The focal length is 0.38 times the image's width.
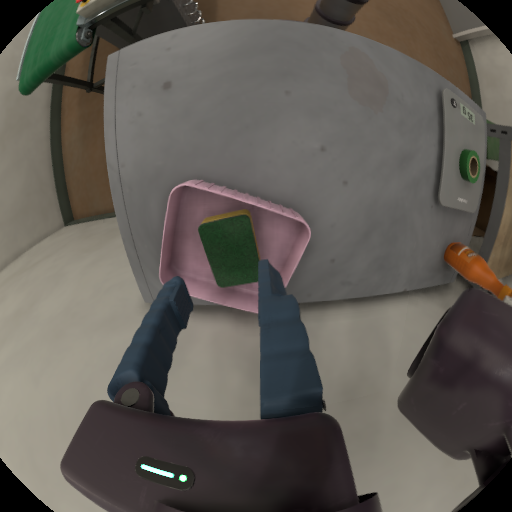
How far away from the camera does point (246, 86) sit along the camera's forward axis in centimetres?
17.5

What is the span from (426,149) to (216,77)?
32.9 cm

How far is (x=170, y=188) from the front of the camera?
0.235 meters

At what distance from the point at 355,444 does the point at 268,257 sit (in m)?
0.278

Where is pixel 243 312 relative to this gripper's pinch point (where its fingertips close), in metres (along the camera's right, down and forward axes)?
(-0.027, 0.079, 0.143)

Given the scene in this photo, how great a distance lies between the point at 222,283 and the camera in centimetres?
26.5

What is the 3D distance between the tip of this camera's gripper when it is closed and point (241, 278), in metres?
0.073

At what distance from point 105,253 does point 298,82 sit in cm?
73.7

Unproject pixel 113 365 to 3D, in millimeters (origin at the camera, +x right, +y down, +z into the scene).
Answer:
(-221, 170, 215)

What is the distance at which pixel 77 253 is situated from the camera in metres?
0.573

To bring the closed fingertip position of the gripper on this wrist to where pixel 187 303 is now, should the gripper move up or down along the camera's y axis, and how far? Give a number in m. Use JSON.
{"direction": "down", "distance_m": 0.026}

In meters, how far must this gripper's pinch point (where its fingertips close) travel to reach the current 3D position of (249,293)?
0.126

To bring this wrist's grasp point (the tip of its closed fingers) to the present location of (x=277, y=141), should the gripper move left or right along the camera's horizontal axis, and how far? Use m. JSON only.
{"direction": "right", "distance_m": 0.021}

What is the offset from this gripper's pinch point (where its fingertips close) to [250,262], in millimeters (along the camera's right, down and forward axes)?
(-12, -12, 57)

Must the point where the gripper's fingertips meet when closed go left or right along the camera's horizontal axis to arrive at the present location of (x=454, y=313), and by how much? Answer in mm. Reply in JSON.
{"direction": "right", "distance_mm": 64}

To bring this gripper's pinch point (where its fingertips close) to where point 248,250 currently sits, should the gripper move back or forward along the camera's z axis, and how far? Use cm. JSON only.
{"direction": "forward", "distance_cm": 4.9}

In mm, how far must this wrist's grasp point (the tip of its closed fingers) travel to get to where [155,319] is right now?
107

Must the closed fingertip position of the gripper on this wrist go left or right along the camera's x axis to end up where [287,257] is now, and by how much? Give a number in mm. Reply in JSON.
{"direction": "right", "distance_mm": 40}

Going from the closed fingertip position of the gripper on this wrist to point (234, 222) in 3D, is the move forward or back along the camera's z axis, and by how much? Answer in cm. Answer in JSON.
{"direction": "forward", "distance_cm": 3.1}

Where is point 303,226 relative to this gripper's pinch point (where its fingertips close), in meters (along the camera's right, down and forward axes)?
(0.057, -0.059, 0.056)
